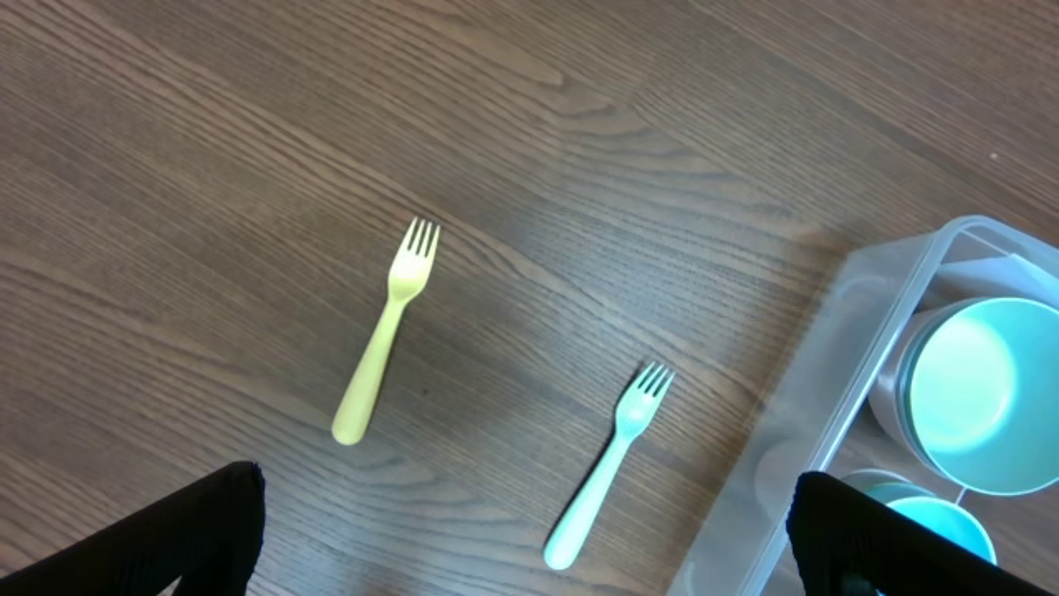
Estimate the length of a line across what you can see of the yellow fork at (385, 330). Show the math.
True size ≈ 16.1 cm
Edge pixels: (341, 443), (429, 222)
Apparent size = √((429 - 341)² + (443 - 222)²) = 238 px
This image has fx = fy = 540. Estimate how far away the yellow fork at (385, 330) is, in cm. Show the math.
Depth = focal length × true size / apparent size = 540 × 16.1 / 238 = 36.5 cm
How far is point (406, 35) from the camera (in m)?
0.365
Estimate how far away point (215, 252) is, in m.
0.361
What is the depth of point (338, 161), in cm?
36.4
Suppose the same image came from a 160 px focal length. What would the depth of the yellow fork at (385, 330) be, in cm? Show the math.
Depth = focal length × true size / apparent size = 160 × 16.1 / 238 = 10.8 cm
